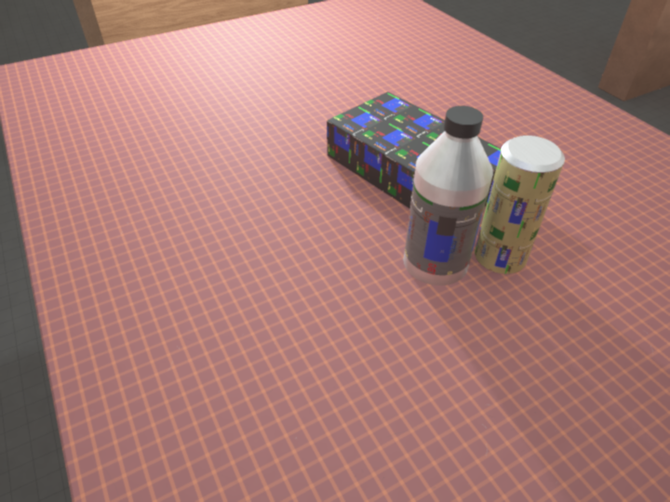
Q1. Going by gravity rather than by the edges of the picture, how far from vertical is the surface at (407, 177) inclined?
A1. Approximately 0 deg

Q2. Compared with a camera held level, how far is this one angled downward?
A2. Approximately 45 deg

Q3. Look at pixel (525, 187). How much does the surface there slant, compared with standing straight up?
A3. Approximately 0 deg

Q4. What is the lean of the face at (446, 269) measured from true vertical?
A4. Approximately 0 deg

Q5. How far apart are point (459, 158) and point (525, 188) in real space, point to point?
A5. Approximately 2.7 inches

